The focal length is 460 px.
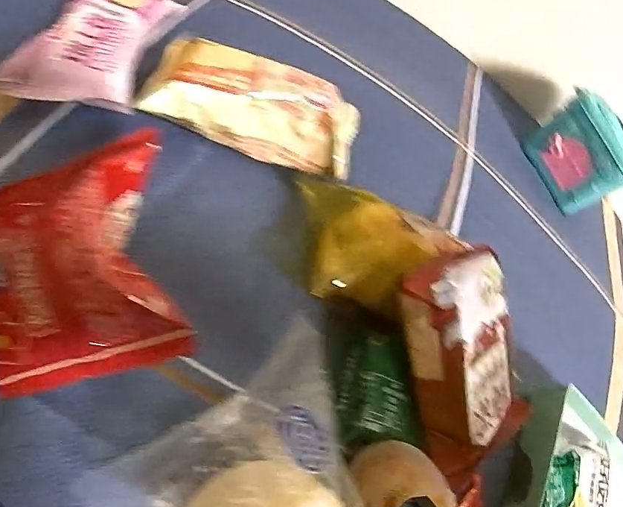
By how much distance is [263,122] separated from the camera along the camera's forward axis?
19.9cm

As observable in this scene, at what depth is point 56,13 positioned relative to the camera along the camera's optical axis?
0.700 feet

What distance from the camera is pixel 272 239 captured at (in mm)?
200

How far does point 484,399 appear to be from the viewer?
0.506 feet

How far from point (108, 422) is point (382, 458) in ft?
0.334

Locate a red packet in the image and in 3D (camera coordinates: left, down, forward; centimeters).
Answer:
[67,282], at (6.8, 0.6, 11.6)

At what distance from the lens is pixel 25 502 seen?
0.364ft

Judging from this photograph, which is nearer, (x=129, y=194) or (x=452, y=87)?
(x=129, y=194)

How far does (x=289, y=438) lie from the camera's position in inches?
4.50

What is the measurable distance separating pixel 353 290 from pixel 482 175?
0.600 feet

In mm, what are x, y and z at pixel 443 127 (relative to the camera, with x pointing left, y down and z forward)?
(-96, -92, 310)

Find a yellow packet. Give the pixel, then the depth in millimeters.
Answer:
(365, 238), 177 millimeters

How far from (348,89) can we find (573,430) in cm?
24.5

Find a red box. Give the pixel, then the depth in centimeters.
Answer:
[461,335], 14.5 centimeters

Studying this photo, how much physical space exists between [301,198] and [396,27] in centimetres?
23.8

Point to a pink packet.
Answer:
(93, 44)

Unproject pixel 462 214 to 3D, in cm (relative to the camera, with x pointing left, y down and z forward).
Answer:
(-9.3, -2.7, 27.2)

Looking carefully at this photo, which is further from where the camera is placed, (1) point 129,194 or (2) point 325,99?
(2) point 325,99

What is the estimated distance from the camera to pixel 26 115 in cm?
17.5

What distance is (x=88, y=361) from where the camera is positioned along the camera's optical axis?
4.86 inches

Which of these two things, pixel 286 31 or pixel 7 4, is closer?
pixel 7 4
